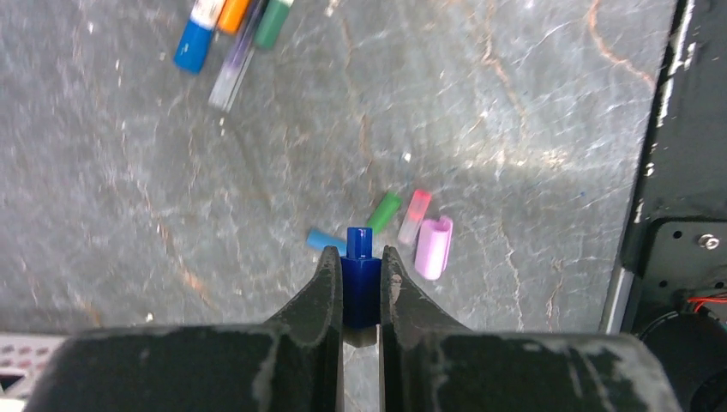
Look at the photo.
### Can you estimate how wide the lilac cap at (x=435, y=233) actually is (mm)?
23 millimeters

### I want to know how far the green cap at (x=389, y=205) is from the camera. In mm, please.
265 millimeters

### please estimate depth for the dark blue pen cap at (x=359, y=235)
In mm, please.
130 millimeters

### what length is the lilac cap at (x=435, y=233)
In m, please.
0.043 meters

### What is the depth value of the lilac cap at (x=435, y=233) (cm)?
25.7 centimeters

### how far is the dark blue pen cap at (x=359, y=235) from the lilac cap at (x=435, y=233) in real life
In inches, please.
5.3 inches

